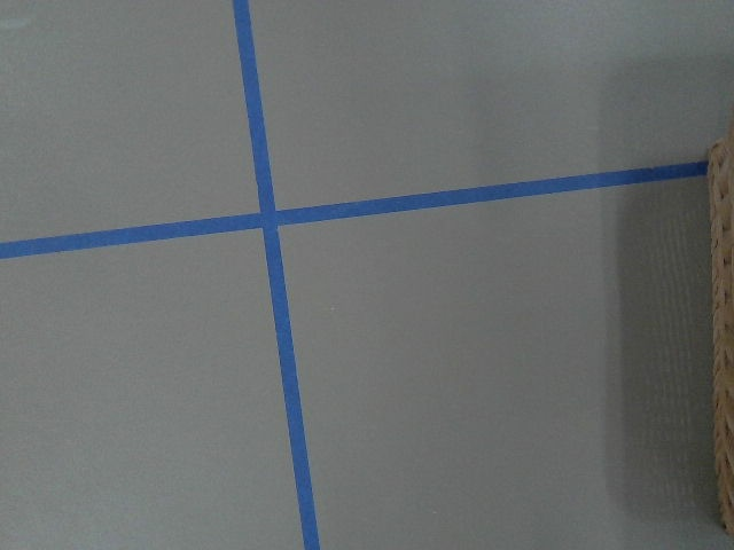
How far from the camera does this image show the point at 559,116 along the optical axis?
369 millimetres

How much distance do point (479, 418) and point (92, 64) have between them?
0.348m

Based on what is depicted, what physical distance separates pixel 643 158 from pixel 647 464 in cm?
21.6

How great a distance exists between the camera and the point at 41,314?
34.3 cm

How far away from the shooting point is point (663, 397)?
375 millimetres

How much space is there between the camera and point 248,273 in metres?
0.353

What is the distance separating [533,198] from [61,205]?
0.314 meters

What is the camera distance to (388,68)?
0.360 m

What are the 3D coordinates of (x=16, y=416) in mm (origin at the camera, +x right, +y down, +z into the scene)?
(-226, 90, 342)

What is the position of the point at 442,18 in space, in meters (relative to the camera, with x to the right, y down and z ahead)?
(0.051, -0.176, 0.363)

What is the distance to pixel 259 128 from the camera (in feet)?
1.159

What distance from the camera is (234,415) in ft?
1.157

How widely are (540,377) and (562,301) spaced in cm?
5.5

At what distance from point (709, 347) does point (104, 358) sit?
0.415 meters

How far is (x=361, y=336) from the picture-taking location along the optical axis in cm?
35.9

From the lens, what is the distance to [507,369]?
36.7 centimetres

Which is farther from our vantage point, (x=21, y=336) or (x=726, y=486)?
(x=726, y=486)

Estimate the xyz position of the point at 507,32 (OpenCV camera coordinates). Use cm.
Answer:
(9.7, -16.9, 36.6)

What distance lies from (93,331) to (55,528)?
0.429 feet
